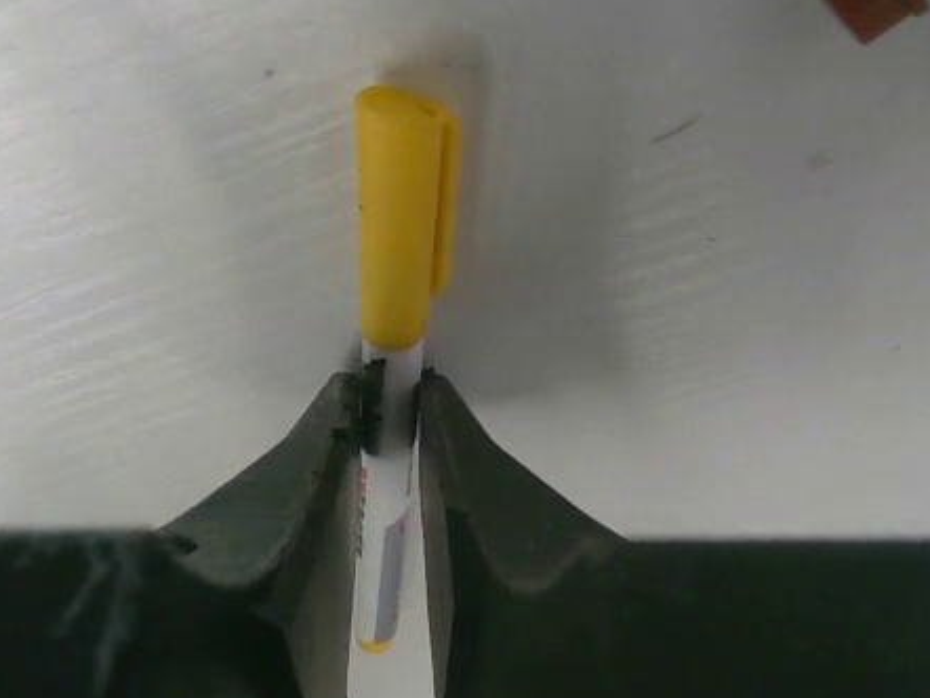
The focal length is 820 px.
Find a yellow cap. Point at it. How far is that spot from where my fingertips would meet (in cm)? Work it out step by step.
Where the fingertips would meet: at (390, 389), depth: about 14.9 cm
Yellow cap: at (407, 129), depth: about 10.9 cm
Forward = object depth - fingertip depth = 10.9 - 14.9 = -4.0 cm
Right of the fingertips: about 0.3 cm
Down from the fingertips: about -3.9 cm
Straight-line distance = sqrt(forward^2 + right^2 + down^2) = sqrt((-4.0)^2 + 0.3^2 + (-3.9)^2) = 5.6 cm
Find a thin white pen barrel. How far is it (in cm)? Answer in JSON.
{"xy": [388, 453], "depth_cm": 15.0}
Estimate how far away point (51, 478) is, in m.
0.175
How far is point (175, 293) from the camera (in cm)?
14.0
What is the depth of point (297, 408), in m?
0.156
